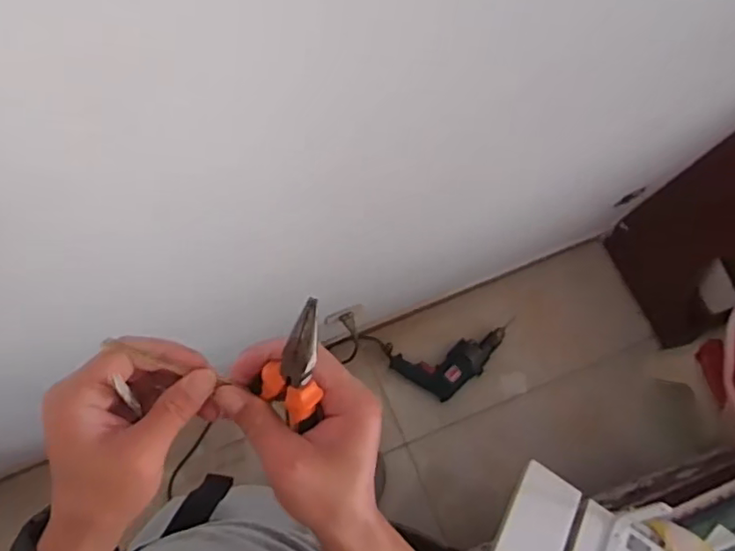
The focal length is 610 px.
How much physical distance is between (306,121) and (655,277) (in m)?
1.02

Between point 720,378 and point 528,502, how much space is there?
674mm

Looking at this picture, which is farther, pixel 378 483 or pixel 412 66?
pixel 378 483

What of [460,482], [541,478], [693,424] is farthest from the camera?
[460,482]

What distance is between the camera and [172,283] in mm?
1131

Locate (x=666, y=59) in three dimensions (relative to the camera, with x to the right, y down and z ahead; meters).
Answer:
(0.555, -0.403, 1.183)

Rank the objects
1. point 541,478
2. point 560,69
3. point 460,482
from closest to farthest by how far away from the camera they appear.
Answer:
1. point 541,478
2. point 560,69
3. point 460,482

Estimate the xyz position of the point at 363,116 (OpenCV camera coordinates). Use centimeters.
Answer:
(-0.9, -32.0, 122.9)

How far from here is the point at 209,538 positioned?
1.678 ft

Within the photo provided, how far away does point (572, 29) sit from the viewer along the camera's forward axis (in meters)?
1.20

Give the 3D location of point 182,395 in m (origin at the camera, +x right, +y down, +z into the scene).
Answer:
(-0.115, 0.074, 0.369)

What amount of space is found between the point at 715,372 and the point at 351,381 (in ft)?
4.54

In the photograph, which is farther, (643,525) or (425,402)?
(425,402)

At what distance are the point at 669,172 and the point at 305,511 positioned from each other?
135.2cm

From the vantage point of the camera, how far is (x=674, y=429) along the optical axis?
1521 millimetres

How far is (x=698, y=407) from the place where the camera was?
151.6 centimetres

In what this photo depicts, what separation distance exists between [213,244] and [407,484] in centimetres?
85.1

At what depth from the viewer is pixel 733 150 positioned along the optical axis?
1.31 m

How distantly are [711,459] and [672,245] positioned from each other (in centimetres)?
50.5

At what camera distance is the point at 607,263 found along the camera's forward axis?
5.934ft

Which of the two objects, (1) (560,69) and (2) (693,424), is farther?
(2) (693,424)

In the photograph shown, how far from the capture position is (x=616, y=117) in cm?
128.0

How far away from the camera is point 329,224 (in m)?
1.29
